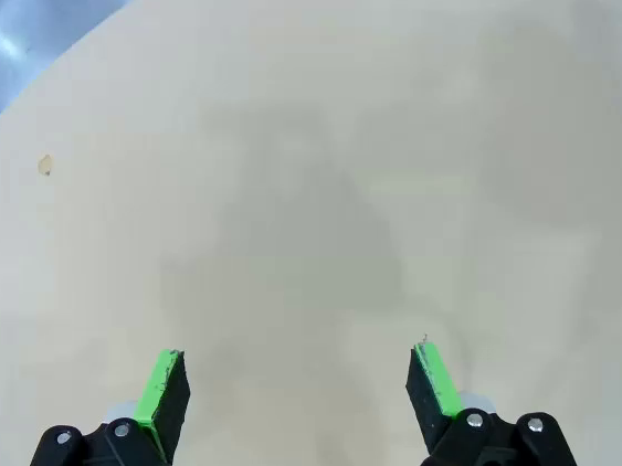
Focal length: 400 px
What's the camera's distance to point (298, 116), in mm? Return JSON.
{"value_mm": 267}
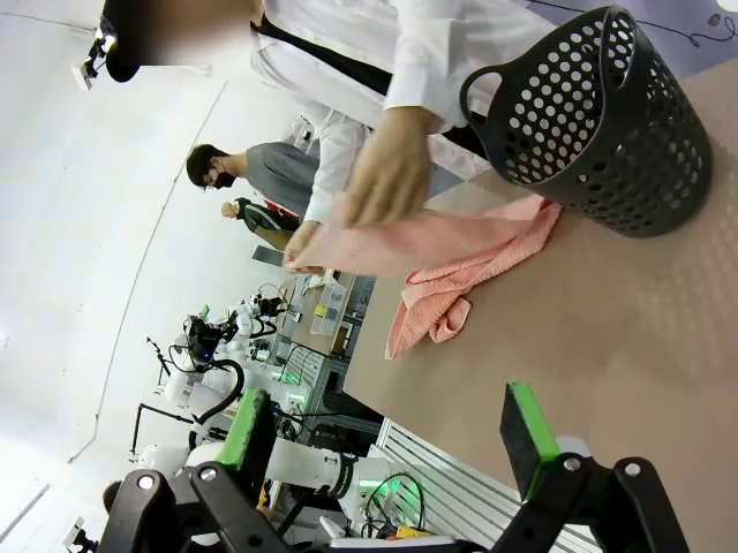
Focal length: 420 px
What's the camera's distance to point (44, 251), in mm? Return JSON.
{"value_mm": 3536}
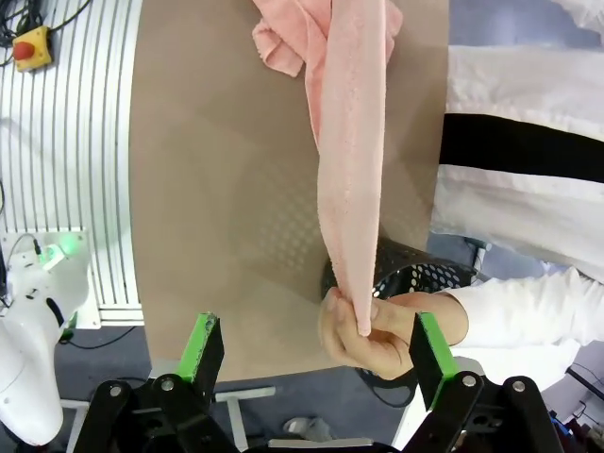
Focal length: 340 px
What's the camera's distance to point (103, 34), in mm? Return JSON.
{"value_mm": 527}
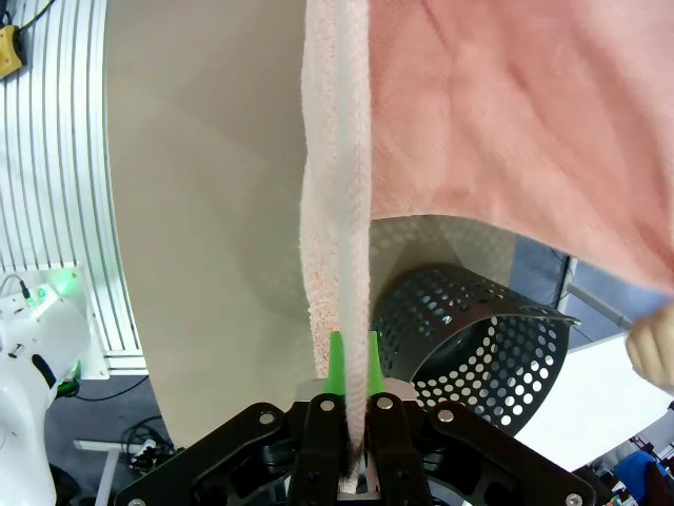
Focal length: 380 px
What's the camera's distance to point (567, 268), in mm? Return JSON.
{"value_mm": 1773}
